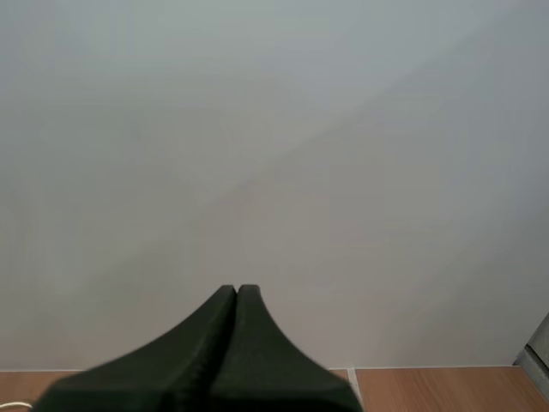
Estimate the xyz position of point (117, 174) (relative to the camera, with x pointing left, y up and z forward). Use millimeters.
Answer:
(157, 34, 325)

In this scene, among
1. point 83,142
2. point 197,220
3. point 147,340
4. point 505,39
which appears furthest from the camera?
point 147,340

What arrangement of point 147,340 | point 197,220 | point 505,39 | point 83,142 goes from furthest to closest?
point 147,340 → point 197,220 → point 83,142 → point 505,39

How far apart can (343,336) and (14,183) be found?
0.433m

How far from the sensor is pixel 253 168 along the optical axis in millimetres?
328

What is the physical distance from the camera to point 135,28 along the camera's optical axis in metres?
0.260

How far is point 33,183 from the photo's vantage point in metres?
0.327

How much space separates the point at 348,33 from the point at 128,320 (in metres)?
0.419

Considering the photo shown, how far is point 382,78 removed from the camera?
28.6cm

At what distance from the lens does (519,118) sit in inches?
12.08

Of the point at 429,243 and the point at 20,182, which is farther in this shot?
the point at 429,243

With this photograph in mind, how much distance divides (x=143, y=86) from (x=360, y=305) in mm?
357

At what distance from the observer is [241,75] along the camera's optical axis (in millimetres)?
282

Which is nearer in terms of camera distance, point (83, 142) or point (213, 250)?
point (83, 142)

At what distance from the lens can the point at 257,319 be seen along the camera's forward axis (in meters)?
0.088

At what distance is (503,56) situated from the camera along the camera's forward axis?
0.279 meters

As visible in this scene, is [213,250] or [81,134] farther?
[213,250]

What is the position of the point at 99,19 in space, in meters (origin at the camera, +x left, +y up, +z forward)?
(0.138, 0.148, 0.256)

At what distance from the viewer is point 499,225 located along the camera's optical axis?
37.5 centimetres

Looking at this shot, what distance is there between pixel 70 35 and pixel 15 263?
26.8cm

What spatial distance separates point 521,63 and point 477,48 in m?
0.043

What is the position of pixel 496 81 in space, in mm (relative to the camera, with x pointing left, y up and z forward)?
(-193, 112, 290)

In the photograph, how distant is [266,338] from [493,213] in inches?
14.89
